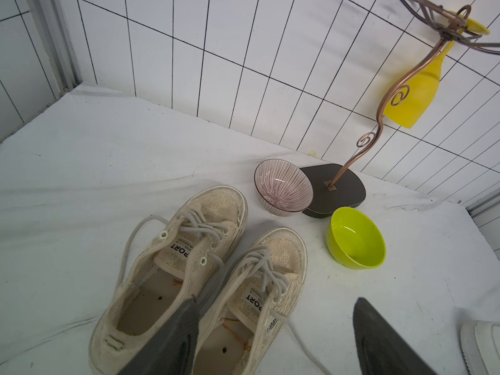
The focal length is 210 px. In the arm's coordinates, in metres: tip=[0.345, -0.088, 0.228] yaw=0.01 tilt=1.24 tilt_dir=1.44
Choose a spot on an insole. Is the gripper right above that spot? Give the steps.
Insole: at (157, 294)
Spot straight below the gripper: (204, 355)
Offset right in the picture ≈ -0.063 m
Offset up in the picture ≈ 0.050 m
Picture right, in the arm's axes = (cos(yaw), sin(yaw)) = (cos(0.01), sin(0.01)) = (1.000, 0.010)
Picture up, in the arm's axes = (-sin(yaw), cos(yaw)) = (-0.010, 1.000)
Move = offset right * picture right + offset up * picture up = -0.063 * (1.000, 0.010) + 0.050 * (-0.010, 1.000) = (-0.064, 0.049) m
Goal = tip + move = (0.345, -0.088) + (-0.064, 0.049) = (0.281, -0.039) m
Length of the move = sqrt((-0.064)^2 + 0.049^2) = 0.081 m
Lined up (within 0.02 m)? 0.081 >= 0.02, so no
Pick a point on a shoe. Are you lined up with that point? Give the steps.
Shoe: at (172, 271)
Spot straight below the gripper: (204, 355)
Offset right in the picture ≈ -0.053 m
Offset up in the picture ≈ 0.067 m
Picture right, in the arm's axes = (cos(yaw), sin(yaw)) = (cos(0.01), sin(0.01)) = (1.000, 0.010)
Picture up, in the arm's axes = (-sin(yaw), cos(yaw)) = (-0.010, 1.000)
Move = offset right * picture right + offset up * picture up = -0.053 * (1.000, 0.010) + 0.067 * (-0.010, 1.000) = (-0.054, 0.066) m
Goal = tip + move = (0.345, -0.088) + (-0.054, 0.066) = (0.291, -0.022) m
Length of the move = sqrt((-0.054)^2 + 0.066^2) = 0.085 m
Lined up (within 0.02 m)? 0.085 >= 0.02, so no
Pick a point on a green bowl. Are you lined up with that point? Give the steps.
Green bowl: at (355, 244)
Spot straight below the gripper: (204, 355)
Offset right in the picture ≈ 0.260 m
Offset up in the picture ≈ 0.175 m
Picture right, in the arm's axes = (cos(yaw), sin(yaw)) = (cos(0.01), sin(0.01)) = (1.000, 0.010)
Picture up, in the arm's axes = (-sin(yaw), cos(yaw)) = (-0.010, 1.000)
Move = offset right * picture right + offset up * picture up = 0.260 * (1.000, 0.010) + 0.175 * (-0.010, 1.000) = (0.258, 0.178) m
Goal = tip + move = (0.345, -0.088) + (0.258, 0.178) = (0.603, 0.090) m
Length of the move = sqrt(0.258^2 + 0.178^2) = 0.313 m
Lined up (within 0.02 m)? 0.313 >= 0.02, so no
